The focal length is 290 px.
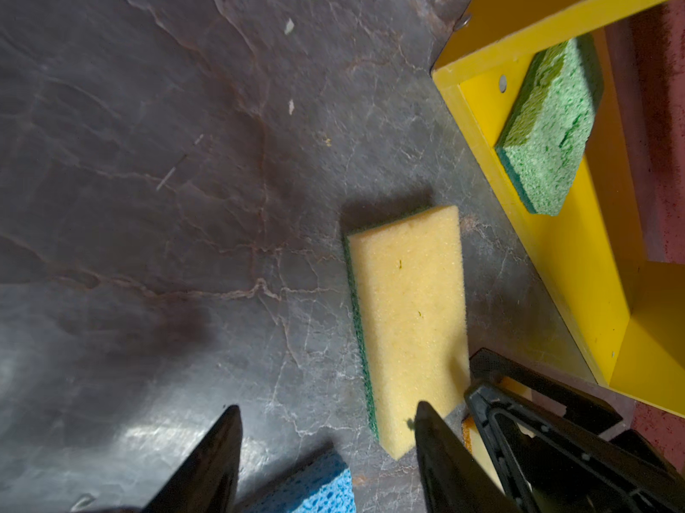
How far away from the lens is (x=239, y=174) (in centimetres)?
11.3

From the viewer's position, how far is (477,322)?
0.750 feet

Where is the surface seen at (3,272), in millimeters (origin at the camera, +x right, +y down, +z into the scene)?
(-97, 4, 78)

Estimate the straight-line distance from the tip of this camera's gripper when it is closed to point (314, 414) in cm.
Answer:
6.0

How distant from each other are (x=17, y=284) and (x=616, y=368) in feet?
2.02

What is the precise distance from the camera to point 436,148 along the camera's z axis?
7.05 inches

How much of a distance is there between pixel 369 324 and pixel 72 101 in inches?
5.20

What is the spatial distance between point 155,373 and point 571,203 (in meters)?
0.34

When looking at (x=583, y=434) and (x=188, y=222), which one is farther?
(x=583, y=434)

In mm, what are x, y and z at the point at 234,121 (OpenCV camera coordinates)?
(-42, -49, 109)

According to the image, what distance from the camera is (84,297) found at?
0.291 feet

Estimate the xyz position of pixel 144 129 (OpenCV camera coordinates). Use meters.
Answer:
(-0.066, -0.040, 0.093)

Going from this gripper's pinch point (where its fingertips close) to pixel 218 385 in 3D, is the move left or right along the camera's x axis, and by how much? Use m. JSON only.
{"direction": "left", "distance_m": 0.046}

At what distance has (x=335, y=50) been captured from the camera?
131 millimetres

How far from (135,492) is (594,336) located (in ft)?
1.50

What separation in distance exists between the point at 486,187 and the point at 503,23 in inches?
3.83

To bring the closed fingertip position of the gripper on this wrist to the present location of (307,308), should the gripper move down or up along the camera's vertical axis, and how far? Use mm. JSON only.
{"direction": "up", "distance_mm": 27}

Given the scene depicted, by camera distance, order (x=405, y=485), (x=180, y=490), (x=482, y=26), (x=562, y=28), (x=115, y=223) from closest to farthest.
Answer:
(x=180, y=490)
(x=115, y=223)
(x=562, y=28)
(x=482, y=26)
(x=405, y=485)

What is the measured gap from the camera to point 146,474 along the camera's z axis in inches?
4.14

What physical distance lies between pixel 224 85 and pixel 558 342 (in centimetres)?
38.5

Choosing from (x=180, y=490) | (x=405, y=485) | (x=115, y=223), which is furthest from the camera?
(x=405, y=485)

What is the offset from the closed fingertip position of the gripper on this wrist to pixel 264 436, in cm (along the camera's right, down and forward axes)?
(-3.1, 2.8, 3.9)

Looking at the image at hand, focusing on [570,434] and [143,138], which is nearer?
[143,138]

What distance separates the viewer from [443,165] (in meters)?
0.18

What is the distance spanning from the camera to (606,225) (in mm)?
336

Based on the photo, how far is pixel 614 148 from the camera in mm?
324

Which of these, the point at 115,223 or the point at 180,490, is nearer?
the point at 180,490
